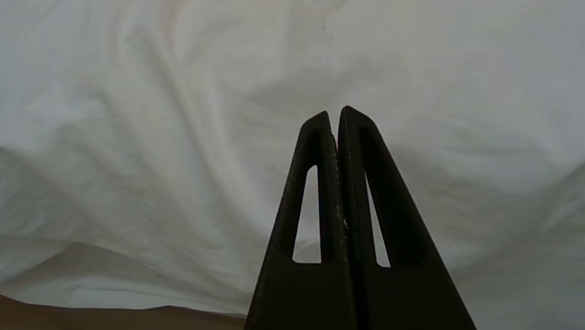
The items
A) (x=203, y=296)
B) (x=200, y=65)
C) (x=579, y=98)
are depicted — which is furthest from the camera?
(x=203, y=296)

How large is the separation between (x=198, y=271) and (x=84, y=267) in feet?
0.63

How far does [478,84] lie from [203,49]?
0.600ft

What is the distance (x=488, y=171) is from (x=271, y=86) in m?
0.14

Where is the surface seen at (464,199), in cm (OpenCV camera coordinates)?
(10.0, 1.9, 26.4)

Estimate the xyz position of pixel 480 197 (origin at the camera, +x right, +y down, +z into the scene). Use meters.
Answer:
(0.109, 0.019, 0.261)

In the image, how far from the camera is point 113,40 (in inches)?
12.27

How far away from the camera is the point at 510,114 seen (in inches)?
9.90

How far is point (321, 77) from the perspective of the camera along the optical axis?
0.924ft

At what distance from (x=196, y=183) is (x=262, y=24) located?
12.3 centimetres

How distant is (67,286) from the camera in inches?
19.90

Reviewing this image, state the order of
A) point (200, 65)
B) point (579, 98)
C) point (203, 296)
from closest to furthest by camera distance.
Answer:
point (579, 98)
point (200, 65)
point (203, 296)

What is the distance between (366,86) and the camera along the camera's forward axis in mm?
274

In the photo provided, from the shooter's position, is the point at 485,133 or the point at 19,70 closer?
the point at 485,133

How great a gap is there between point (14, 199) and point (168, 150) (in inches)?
5.21

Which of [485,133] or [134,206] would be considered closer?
[485,133]

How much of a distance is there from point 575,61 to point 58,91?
1.085 ft

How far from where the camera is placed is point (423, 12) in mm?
280

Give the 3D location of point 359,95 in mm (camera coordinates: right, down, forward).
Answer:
(40, -43, 275)

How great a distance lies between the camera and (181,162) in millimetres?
307

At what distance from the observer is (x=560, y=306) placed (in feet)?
1.26

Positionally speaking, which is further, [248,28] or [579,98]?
[248,28]

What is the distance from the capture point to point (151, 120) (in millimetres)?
305
